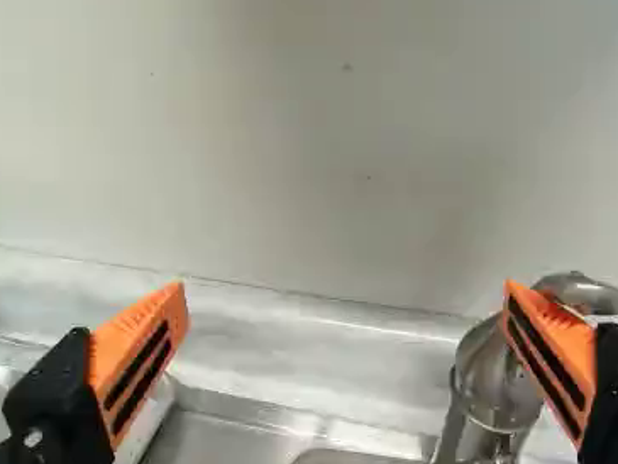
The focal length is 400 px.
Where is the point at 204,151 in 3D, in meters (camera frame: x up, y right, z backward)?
(0.060, -0.077, -0.303)

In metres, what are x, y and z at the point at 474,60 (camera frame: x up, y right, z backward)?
(0.097, 0.094, -0.214)

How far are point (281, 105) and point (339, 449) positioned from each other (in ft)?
0.940

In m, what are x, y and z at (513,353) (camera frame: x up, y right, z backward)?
(-0.057, 0.097, -0.189)

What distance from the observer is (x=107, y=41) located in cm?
26.9

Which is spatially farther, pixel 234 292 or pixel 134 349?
pixel 234 292

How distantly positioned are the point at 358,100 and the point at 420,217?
0.097 metres

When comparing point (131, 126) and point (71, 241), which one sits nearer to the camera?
point (131, 126)

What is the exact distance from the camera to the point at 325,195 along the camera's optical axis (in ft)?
0.981

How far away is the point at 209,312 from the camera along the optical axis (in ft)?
1.251

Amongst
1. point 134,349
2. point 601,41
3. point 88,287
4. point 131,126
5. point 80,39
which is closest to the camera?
point 134,349

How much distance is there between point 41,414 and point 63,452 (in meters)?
0.011

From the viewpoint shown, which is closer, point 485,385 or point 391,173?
point 485,385

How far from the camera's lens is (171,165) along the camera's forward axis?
31.9 centimetres

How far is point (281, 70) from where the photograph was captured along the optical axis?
249mm

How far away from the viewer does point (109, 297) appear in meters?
0.406

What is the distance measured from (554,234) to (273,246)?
213 millimetres

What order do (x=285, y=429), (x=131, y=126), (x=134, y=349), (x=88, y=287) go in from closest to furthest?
1. (x=134, y=349)
2. (x=131, y=126)
3. (x=285, y=429)
4. (x=88, y=287)

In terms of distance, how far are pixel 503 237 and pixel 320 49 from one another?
18.0 centimetres

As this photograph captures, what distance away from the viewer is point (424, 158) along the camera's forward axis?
26.0 centimetres

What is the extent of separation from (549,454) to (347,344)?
19.0 cm

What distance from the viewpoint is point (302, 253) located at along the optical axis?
0.340m

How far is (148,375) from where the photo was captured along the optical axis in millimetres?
160
